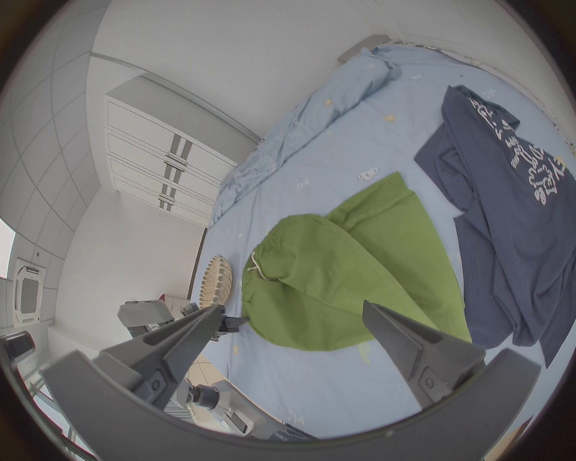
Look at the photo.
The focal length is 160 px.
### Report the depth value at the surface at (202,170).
140.5cm.

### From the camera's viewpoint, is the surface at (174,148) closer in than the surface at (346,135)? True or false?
False.

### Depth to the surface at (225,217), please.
106.0cm from the camera.

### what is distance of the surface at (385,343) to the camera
About 6.1cm.

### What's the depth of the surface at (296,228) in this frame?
I'd say 39.7cm.

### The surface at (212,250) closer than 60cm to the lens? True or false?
False.

